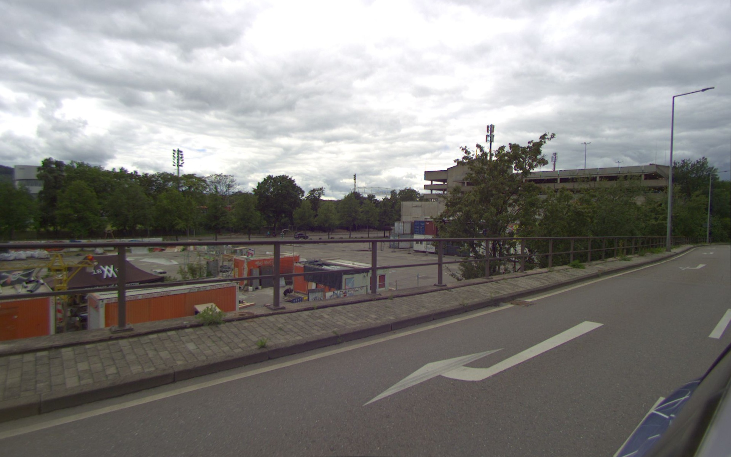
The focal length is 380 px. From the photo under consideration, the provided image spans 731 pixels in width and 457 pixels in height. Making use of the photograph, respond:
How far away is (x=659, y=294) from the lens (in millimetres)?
8736

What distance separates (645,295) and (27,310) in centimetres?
2406

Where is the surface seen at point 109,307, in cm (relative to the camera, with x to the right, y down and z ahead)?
(-1030, 329, 1548)

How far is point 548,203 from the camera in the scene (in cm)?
1629

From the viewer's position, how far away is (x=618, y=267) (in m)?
13.8

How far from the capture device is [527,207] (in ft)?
61.7

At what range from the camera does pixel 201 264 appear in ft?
121

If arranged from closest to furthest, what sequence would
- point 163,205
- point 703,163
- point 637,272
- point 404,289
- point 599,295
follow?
point 599,295
point 637,272
point 404,289
point 163,205
point 703,163

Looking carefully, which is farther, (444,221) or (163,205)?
(163,205)

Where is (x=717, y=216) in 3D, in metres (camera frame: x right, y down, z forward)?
(66.65, -1.32, 70.58)

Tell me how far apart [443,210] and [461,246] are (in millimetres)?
1841

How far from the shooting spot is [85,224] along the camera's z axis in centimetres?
6233

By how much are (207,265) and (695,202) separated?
6337 cm

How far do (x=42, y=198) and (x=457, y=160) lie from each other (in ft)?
301

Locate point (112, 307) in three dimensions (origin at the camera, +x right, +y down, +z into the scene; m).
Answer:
(-10.24, 3.30, 15.59)

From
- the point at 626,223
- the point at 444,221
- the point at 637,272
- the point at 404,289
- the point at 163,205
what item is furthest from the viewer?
the point at 163,205

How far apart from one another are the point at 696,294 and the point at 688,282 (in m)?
2.71

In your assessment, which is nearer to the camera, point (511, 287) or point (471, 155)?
point (511, 287)

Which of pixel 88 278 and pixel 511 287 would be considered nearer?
pixel 511 287

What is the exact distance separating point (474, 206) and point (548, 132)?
4.93 metres

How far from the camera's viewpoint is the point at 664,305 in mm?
7549

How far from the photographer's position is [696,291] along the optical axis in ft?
30.9

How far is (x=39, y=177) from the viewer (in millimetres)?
72958
